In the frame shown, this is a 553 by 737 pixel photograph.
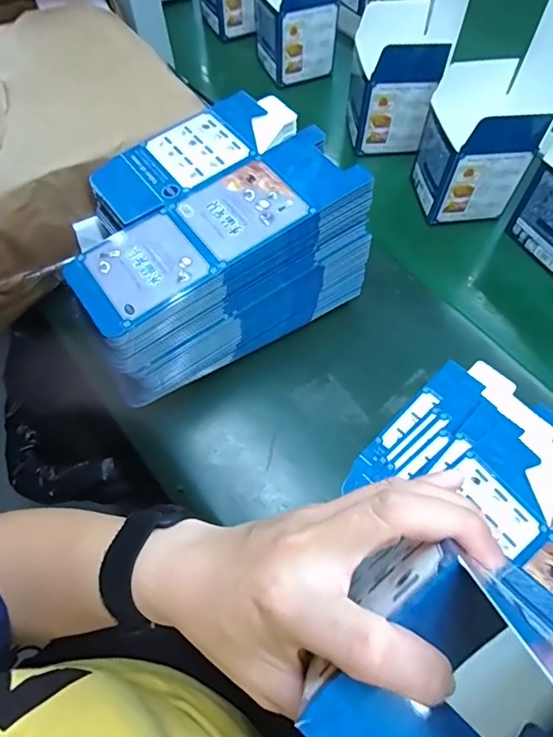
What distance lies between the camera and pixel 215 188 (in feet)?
1.262

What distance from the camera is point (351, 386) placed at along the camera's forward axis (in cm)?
43.8

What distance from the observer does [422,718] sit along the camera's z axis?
16.5cm

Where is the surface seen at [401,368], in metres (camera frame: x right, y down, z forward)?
(0.116, 0.000, 0.446)

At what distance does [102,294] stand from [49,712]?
0.248 meters

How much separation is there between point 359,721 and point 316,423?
10.52 inches

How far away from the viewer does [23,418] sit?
2.122 feet

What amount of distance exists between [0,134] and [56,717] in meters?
0.446

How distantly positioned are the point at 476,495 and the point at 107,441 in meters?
0.457

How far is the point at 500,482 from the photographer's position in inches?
14.81

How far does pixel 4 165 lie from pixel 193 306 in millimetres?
219

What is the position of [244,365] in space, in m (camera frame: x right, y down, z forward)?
(-0.029, -0.003, 0.446)

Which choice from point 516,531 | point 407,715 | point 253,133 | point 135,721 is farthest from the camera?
point 253,133

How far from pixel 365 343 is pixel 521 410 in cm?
14.7

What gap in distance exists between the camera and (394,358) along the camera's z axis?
452 millimetres

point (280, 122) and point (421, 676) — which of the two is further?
point (280, 122)

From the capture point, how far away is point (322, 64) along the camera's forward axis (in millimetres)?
620

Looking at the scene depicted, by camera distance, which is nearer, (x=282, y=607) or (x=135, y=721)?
(x=282, y=607)

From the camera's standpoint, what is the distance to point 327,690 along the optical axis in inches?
6.41

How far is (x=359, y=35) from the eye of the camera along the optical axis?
524mm

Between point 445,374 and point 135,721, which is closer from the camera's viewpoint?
point 135,721

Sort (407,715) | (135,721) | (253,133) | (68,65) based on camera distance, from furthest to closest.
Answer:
(68,65) → (253,133) → (135,721) → (407,715)

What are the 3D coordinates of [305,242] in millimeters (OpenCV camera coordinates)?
(23, -102, 388)
